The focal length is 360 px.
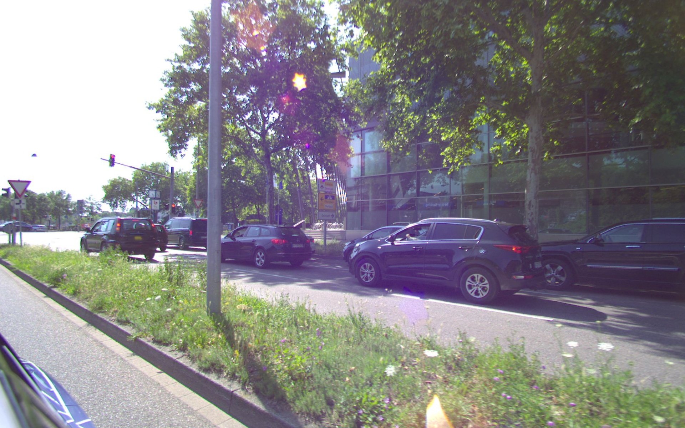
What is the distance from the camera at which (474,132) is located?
54.4 ft

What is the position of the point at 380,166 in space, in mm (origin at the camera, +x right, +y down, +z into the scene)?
(4145, -4389, 34317)

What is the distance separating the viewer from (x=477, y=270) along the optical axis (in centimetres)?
673

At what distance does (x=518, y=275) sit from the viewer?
627 centimetres

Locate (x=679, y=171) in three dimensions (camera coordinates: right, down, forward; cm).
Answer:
(2000, -237, 2078)

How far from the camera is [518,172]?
26.8m

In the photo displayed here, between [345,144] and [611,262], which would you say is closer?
[611,262]

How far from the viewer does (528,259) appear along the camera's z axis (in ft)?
20.6

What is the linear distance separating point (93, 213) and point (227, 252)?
83251 millimetres

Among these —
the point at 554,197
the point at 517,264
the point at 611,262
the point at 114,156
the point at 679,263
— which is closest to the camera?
the point at 517,264

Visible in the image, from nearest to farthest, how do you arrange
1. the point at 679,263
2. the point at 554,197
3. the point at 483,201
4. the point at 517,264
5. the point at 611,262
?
the point at 517,264 < the point at 679,263 < the point at 611,262 < the point at 554,197 < the point at 483,201

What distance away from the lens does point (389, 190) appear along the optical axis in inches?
1367

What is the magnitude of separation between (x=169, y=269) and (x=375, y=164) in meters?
26.0

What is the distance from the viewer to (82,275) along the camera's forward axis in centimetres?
739

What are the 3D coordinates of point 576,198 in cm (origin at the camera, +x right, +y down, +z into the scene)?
(1329, -75, 1975)

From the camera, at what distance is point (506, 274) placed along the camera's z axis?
649 centimetres

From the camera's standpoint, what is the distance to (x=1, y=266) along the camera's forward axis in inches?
454

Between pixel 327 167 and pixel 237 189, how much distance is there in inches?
1200

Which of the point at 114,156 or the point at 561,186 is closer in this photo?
the point at 561,186

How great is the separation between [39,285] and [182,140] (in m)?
16.6

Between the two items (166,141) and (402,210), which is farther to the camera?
(402,210)

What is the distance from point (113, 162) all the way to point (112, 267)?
1946 centimetres

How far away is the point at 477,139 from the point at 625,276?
10814 millimetres
